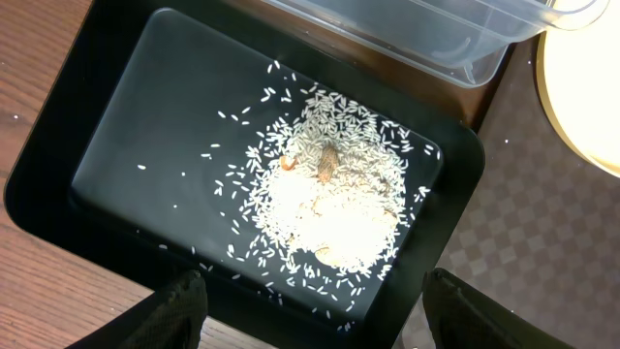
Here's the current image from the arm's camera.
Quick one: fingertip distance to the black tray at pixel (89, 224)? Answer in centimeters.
21.6 cm.
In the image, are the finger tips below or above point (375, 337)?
Above.
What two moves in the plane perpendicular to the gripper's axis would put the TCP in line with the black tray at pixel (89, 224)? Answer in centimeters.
Left by 16.6 cm; down by 6.4 cm.
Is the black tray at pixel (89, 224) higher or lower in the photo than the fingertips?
Higher.
